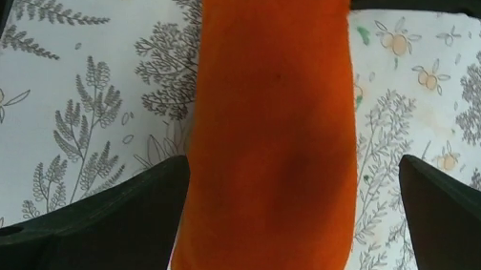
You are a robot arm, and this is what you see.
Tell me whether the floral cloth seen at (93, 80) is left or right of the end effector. left
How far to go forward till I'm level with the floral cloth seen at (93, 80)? 4.4cm
